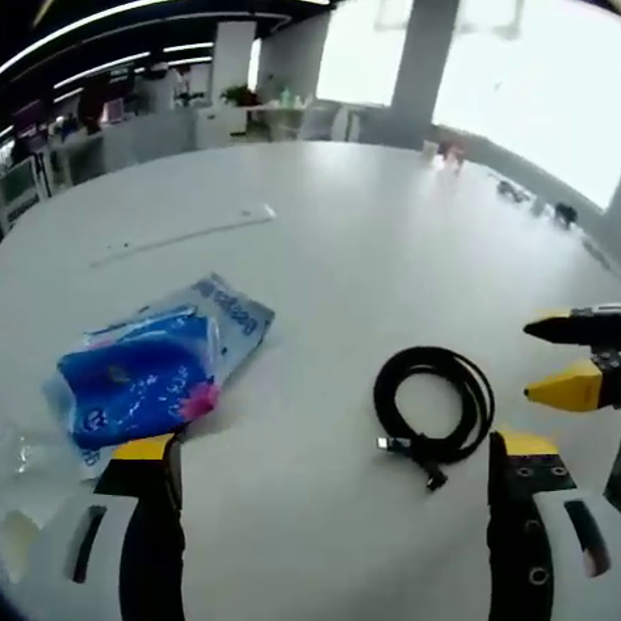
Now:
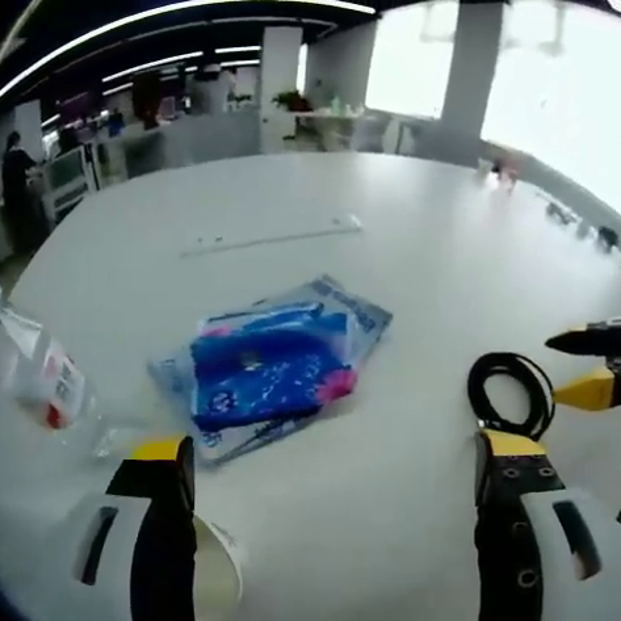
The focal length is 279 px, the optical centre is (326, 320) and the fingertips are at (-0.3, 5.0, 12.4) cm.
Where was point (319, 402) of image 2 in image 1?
[185, 418]
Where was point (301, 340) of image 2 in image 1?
[167, 350]
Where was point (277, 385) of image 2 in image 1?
[143, 401]
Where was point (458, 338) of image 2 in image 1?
[369, 332]
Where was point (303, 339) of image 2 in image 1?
[169, 349]
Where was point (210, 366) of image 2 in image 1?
[83, 382]
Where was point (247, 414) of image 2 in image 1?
[116, 432]
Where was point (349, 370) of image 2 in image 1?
[212, 383]
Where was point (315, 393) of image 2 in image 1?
[179, 409]
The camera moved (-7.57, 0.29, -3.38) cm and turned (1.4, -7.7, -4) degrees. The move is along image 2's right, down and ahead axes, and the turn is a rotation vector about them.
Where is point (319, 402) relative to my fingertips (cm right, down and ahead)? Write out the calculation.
Same point in image 1: (185, 418)
Lens distortion: too large to triangulate
Estimated depth ≈ 21.0 cm
Right of the camera ≈ -0.5 cm
Down from the camera ≈ 6.4 cm
Offset = (right, down, depth) − fingertips = (-0.5, 6.4, 21.0) − (-0.3, 5.0, 12.4) = (-0.2, 1.4, 8.6) cm
Would closing now pinch that exact spot? no
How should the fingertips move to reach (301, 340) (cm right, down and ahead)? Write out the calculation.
Same point in image 1: (167, 350)
Lens distortion: too large to triangulate
Estimated depth ≈ 23.3 cm
Right of the camera = (x − centre x) × depth / focal length = (301 − 326) × 23.3 / 279 = -2.1 cm
Down from the camera = (y − centre y) × depth / focal length = (340 − 320) × 23.3 / 279 = 1.7 cm
Offset = (right, down, depth) − fingertips = (-2.1, 1.7, 23.3) − (-0.3, 5.0, 12.4) = (-1.8, -3.3, 10.9) cm
Would closing now pinch that exact spot? no
